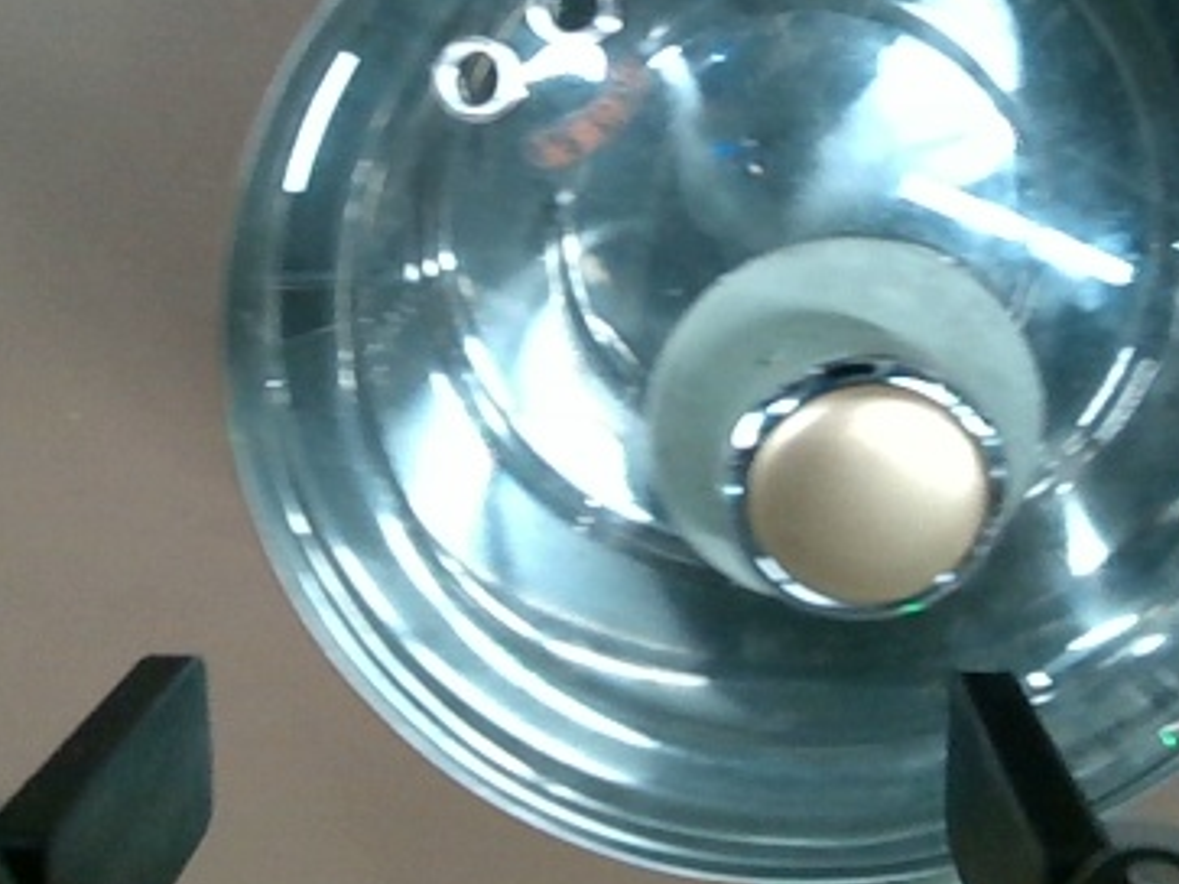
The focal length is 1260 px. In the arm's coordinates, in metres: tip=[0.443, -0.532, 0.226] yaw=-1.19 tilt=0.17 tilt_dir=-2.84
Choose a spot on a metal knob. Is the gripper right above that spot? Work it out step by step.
Metal knob: pixel (868, 489)
Going straight down, the gripper lands at: (629, 318)
Gap right in the image ≈ 0.042 m
Gap up in the image ≈ 0.019 m (measured parallel to the ground, though from here the point appears below the landing spot)
Image right, in the arm's axes = (cos(yaw), sin(yaw)) = (cos(-1.19), sin(-1.19)) = (0.372, -0.928)
Image up, in the arm's axes = (-sin(yaw), cos(yaw)) = (0.928, 0.372)
Move = gap right * image right + gap up * image up = 0.042 * (0.372, -0.928) + 0.019 * (0.928, 0.372) = (0.033, -0.032) m
Target = tip + move = (0.443, -0.532) + (0.033, -0.032) = (0.476, -0.564) m
Length of the move = sqrt(0.033^2 + (-0.032)^2) = 0.046 m
Lined up (within 0.02 m)? 0.046 >= 0.02, so no
